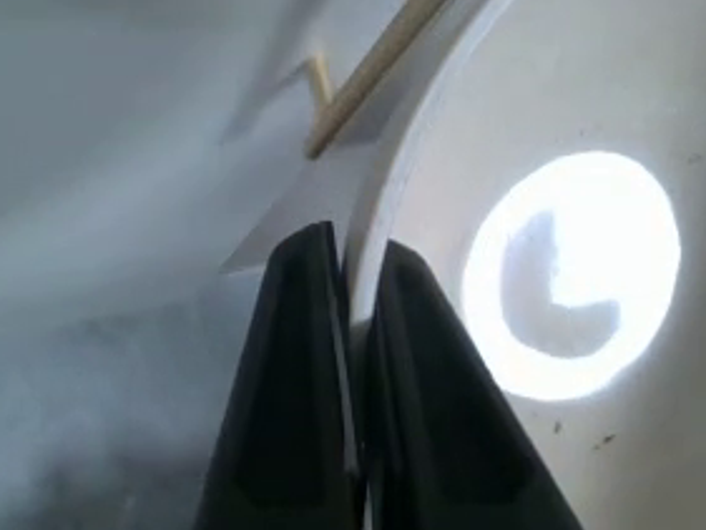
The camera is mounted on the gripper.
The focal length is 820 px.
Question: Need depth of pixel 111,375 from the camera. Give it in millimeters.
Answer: The camera is 798 mm from pixel 111,375.

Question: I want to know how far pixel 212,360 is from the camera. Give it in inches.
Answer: The depth is 33.3 in.

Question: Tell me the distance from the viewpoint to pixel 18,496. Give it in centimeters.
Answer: Somewhere near 74.2 cm.

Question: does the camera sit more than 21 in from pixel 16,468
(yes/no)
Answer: yes

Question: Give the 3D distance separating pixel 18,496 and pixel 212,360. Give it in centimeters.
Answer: Close to 22.9 cm.

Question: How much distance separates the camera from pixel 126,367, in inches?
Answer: That's 31.7 in.

